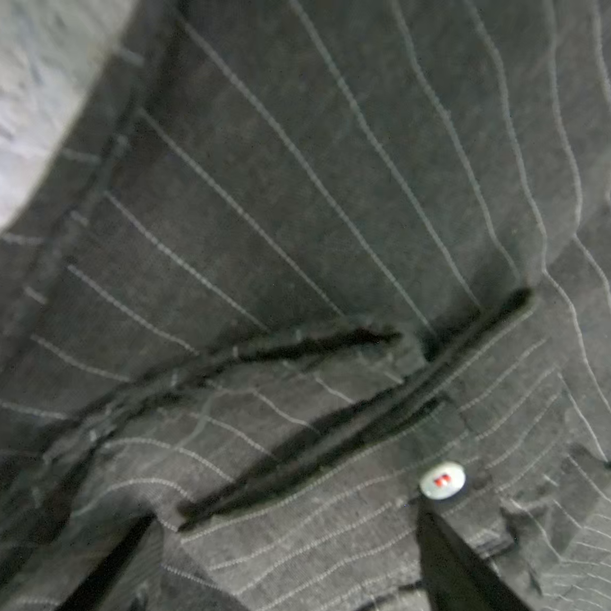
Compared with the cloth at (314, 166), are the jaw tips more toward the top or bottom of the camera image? bottom
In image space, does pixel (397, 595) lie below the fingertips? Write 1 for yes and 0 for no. 1
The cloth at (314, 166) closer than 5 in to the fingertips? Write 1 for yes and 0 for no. 1
